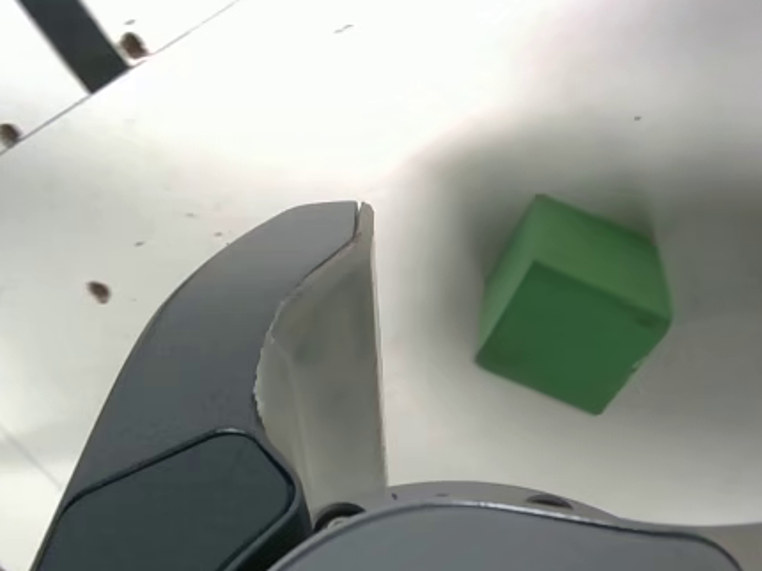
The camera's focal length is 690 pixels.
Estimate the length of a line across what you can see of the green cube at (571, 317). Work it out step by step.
Physical size ≈ 5.5 cm
Endpoints: (541, 392), (612, 221)
Size in pixels = √((612 - 541)² + (392 - 221)²) = 185 px
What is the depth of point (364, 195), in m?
0.22
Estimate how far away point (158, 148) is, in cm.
23.0
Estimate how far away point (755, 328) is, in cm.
21.5
